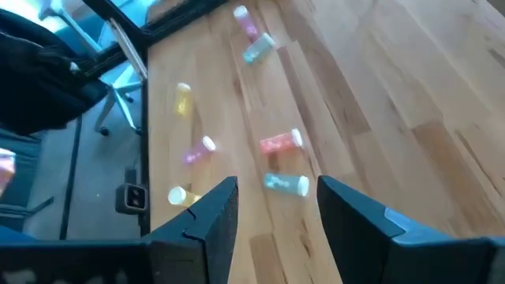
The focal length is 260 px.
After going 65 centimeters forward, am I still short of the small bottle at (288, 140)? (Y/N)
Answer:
N
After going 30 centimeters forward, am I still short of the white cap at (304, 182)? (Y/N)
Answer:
N
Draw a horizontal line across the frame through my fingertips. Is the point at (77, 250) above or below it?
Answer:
In the frame, the point at (77, 250) is below the fingertips.
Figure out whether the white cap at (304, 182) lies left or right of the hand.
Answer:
For the white cap at (304, 182), it's right.
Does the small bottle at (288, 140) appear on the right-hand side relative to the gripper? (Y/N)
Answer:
Y
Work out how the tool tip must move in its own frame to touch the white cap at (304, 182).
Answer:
The fingertips will meet the white cap at (304, 182) after a gripper-frame move of 5.4 centimeters right, 12.6 centimeters down and 22.5 centimeters forward.
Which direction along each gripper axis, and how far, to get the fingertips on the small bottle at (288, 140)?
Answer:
The gripper should go 3.7 centimeters right, 8.6 centimeters down and 28.7 centimeters forward.
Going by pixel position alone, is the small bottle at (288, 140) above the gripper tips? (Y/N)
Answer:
Y.
